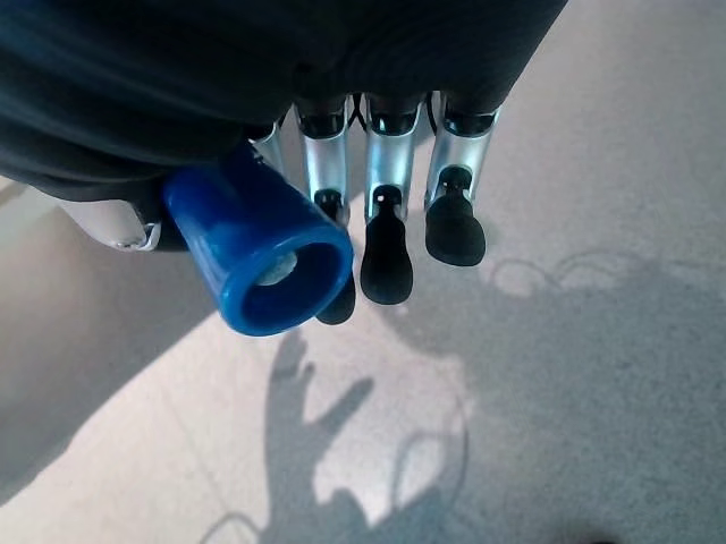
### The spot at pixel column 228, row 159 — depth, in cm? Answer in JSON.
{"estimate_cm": 7.0}

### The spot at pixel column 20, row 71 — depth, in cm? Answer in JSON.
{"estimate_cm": 4.1}

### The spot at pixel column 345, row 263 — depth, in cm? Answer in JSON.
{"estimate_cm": 8.8}

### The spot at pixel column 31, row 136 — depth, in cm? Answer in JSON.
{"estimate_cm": 5.0}

